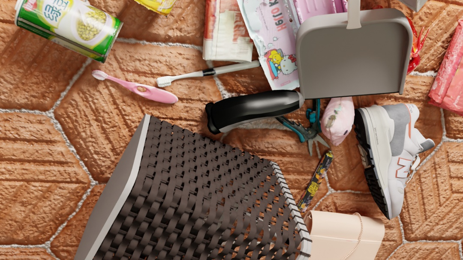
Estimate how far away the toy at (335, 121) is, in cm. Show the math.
Opposite edges: (346, 96), (334, 145)
True size ~ 8.7 cm
Apparent size = sqrt((346 - 334)**2 + (145 - 96)**2) = 50 px
Focal length ~ 390 px
Distance = focal length * true size / apparent size = 390 * 8.7 / 50 = 67.9 cm
